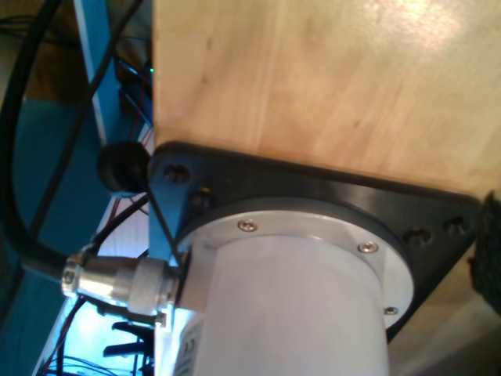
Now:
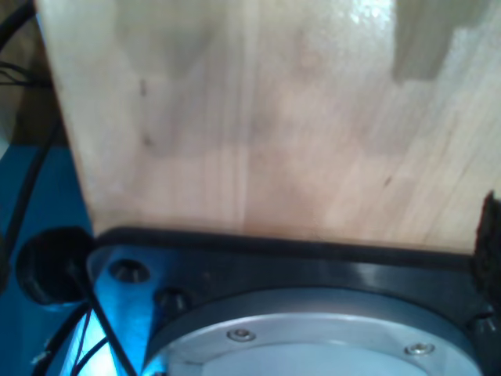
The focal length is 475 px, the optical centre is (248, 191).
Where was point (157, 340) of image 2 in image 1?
[188, 227]
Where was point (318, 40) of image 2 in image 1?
[320, 26]
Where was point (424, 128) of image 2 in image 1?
[381, 89]
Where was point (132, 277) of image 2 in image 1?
[177, 179]
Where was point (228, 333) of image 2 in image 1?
[239, 223]
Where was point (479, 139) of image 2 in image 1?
[415, 100]
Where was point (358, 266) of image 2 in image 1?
[332, 183]
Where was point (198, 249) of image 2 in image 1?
[226, 161]
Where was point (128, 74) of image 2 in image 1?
[201, 35]
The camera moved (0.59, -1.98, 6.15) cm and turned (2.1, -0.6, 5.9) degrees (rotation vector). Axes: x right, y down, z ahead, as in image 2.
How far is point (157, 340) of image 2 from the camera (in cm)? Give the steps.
In image 1: (188, 227)
Lens distortion: small
Without the rotation = (188, 227) rotated by (-2.1, 0.6, -5.9) degrees = (198, 250)
Disparity in y = 250 - 340 = -90 px
Pixels from centre = 250 - 191 = 59 px
Depth = (focal length × move down - pixels from centre × move ahead) / disparity = (475 × (-1.98) - 59 × 6.15) / (-90) = (-940.5 - 362.85) / (-90) = -1303.35 / (-90) = 14.5 cm
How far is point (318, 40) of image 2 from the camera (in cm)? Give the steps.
In image 1: (320, 26)
Lens distortion: small
Without the rotation = (320, 26) rotated by (-2.1, 0.6, -5.9) degrees = (308, 38)
Disparity in x = 308 - 318 = -10 px
Pixels from centre = 308 - 248 = 60 px
Depth = (focal length × move right - pixels from centre × move ahead) / disparity = (475 × 0.59 - 60 × 6.15) / (-10) = (280.25 - 369) / (-10) = -88.75 / (-10) = 8.9 cm
